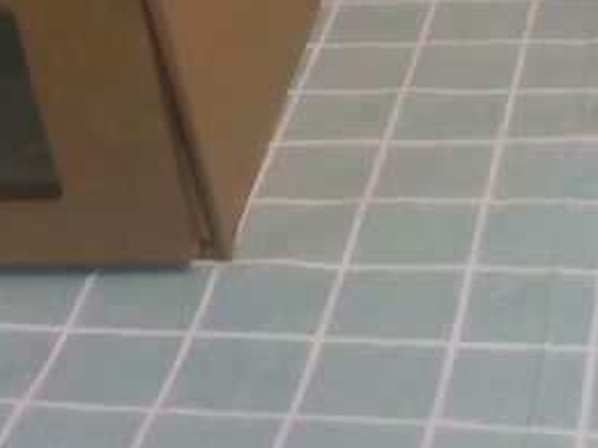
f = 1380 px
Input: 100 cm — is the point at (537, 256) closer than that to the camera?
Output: yes
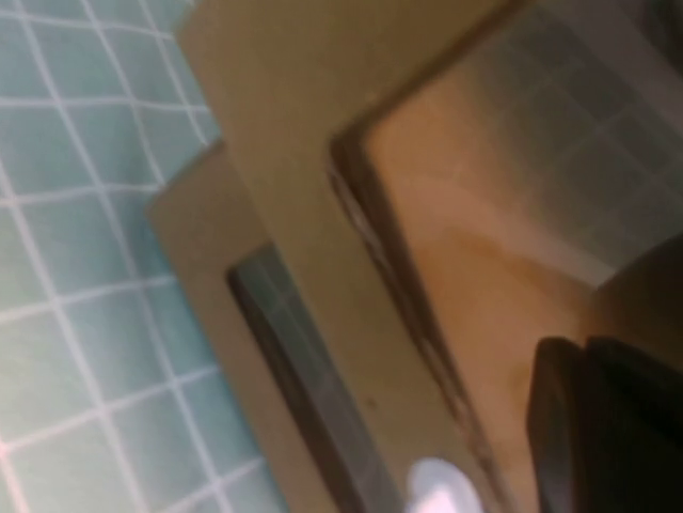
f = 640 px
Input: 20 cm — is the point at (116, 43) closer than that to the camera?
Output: no
